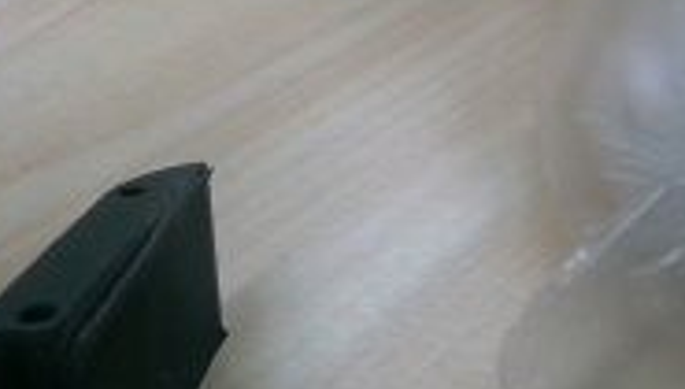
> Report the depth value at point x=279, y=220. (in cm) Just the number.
12.4
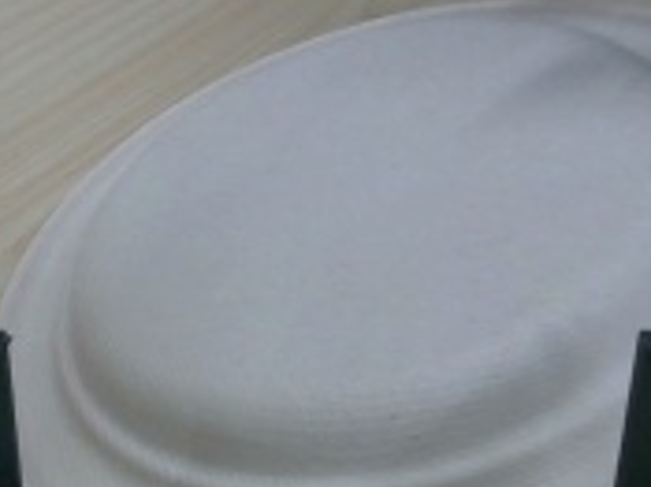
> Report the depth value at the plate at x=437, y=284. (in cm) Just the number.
15.5
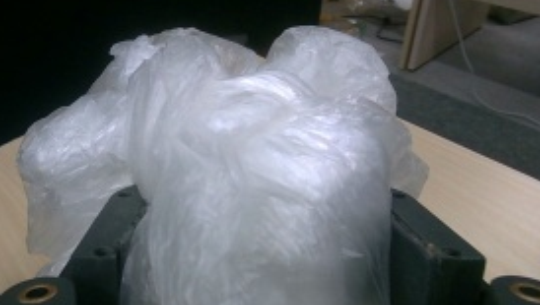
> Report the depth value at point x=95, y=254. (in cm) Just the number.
6.9
